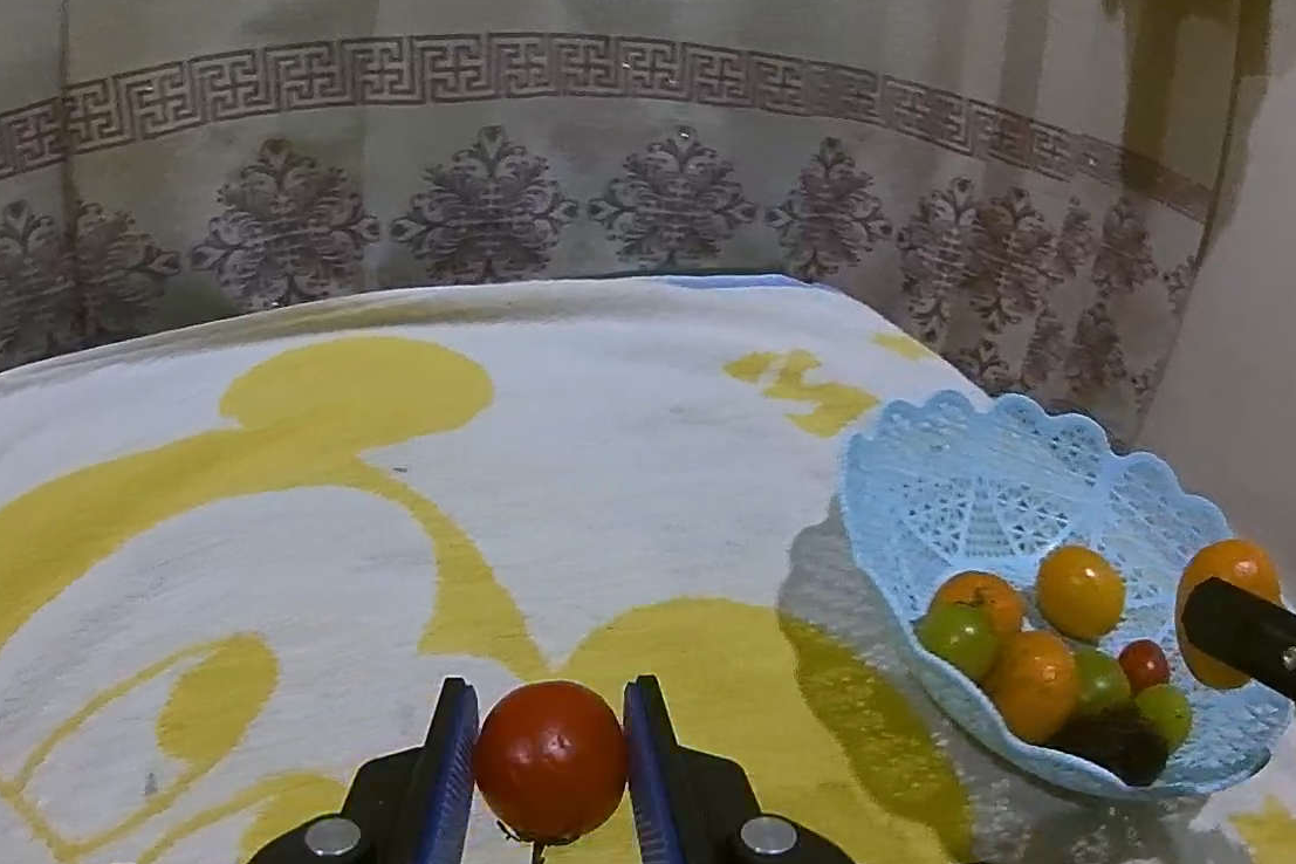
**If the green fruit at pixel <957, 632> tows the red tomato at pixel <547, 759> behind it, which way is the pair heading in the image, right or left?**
right

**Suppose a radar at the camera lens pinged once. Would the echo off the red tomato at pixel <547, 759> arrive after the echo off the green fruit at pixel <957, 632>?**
no

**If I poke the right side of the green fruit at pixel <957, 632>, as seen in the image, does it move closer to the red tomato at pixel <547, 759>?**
yes

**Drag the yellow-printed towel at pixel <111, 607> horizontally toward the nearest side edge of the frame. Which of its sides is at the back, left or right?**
right

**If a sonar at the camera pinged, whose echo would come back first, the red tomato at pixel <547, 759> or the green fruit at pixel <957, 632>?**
the red tomato

